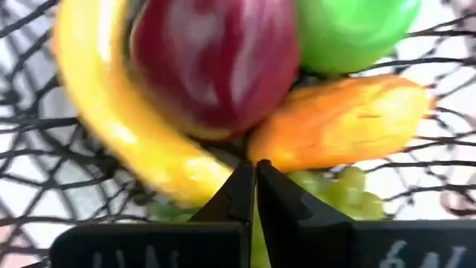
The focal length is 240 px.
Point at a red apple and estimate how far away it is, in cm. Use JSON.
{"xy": [216, 53], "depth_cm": 9.9}
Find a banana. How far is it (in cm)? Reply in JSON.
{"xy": [167, 160], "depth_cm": 12.2}
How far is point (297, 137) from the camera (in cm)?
13.5
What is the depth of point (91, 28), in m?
0.12
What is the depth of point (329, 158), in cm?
13.7
